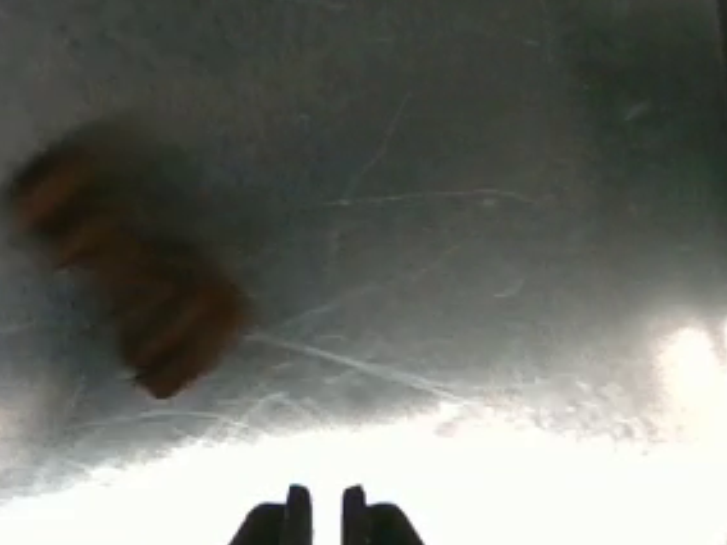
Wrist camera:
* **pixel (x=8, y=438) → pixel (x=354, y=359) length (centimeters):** 4.2
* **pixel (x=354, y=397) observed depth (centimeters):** 12.6
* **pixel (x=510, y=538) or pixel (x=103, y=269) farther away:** pixel (x=510, y=538)
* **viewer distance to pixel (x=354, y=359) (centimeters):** 12.5
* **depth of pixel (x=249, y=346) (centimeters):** 12.2
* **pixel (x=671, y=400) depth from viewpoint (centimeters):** 13.6
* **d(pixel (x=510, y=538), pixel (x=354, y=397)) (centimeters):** 3.0
